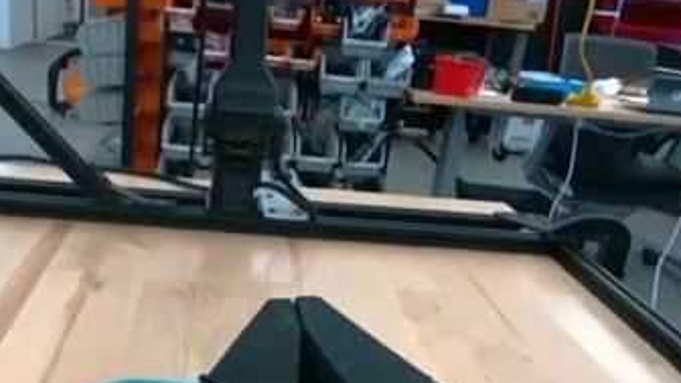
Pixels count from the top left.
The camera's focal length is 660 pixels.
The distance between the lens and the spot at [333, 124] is 2.2 m.
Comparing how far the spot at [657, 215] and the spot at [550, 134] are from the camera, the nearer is the spot at [550, 134].
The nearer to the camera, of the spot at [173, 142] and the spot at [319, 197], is the spot at [319, 197].
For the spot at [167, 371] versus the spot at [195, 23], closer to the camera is the spot at [167, 371].
